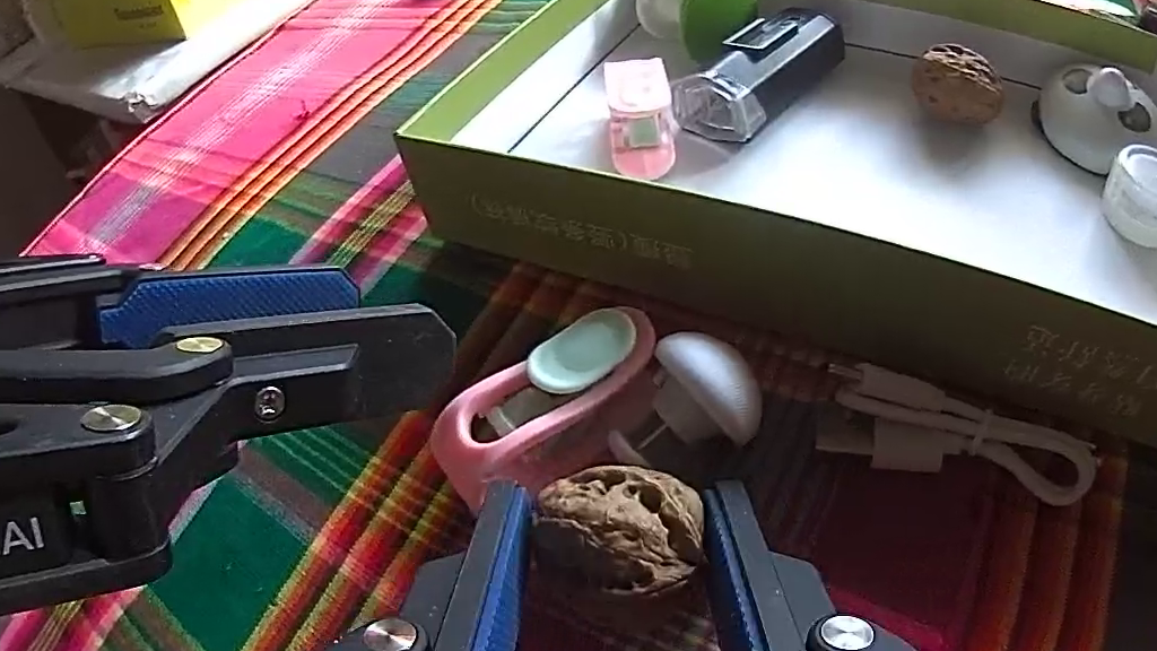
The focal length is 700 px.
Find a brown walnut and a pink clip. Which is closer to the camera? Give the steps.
Brown walnut: pixel (620, 528), depth ≈ 10.3 cm
Pink clip: pixel (541, 396), depth ≈ 13.4 cm
Comparison: 10.3 < 13.4
Closer: brown walnut
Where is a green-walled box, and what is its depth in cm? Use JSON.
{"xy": [841, 260], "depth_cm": 12.6}
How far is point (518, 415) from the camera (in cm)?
13.4
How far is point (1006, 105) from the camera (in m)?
0.199
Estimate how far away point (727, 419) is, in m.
0.126
